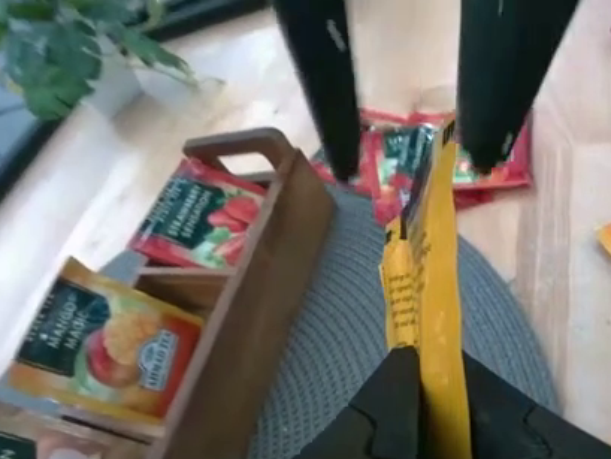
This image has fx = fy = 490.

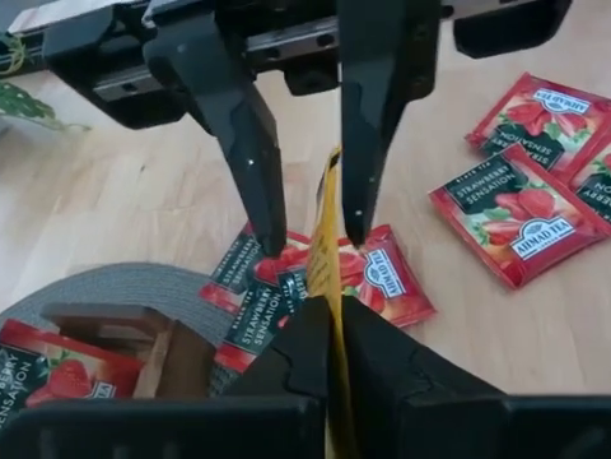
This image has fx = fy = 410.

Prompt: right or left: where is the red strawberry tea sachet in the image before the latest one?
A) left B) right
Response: A

